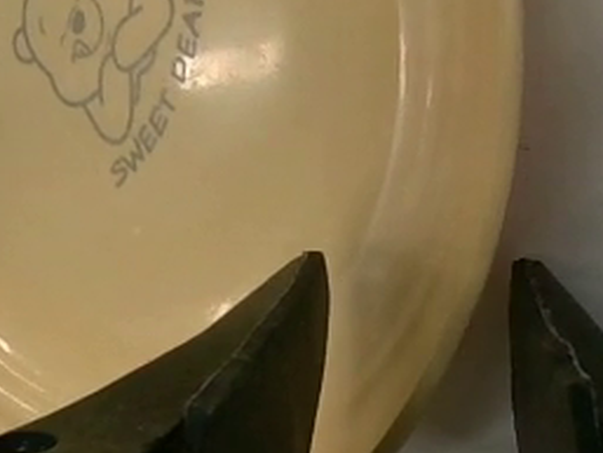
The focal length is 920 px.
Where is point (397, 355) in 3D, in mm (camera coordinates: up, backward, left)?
(-21, -150, -16)

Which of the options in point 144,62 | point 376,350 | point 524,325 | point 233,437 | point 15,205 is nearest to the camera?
point 233,437

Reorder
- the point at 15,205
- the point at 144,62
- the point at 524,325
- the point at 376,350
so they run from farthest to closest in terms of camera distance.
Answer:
the point at 15,205, the point at 144,62, the point at 376,350, the point at 524,325

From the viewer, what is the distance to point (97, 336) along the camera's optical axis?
0.20 metres

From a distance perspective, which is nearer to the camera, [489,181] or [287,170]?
[489,181]

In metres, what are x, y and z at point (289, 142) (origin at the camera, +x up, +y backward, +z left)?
(0.015, -0.163, 0.002)

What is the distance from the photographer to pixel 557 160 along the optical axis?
13.9 centimetres

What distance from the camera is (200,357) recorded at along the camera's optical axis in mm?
105

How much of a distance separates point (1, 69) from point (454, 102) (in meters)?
0.11

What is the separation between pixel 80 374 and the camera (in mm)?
203

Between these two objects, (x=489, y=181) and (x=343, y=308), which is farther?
(x=343, y=308)

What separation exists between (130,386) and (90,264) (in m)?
0.10

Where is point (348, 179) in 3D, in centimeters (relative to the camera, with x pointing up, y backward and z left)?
(0.8, -15.7, -0.8)

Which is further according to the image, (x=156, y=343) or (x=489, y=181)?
(x=156, y=343)

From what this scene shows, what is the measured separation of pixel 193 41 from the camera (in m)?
0.17

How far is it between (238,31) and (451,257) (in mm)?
57

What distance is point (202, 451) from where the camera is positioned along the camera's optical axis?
8.2 cm

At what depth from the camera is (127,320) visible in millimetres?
194

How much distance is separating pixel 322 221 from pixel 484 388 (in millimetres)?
40

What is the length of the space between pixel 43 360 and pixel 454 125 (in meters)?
0.11

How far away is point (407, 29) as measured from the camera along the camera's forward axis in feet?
0.48

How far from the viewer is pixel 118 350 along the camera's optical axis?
19.7 centimetres
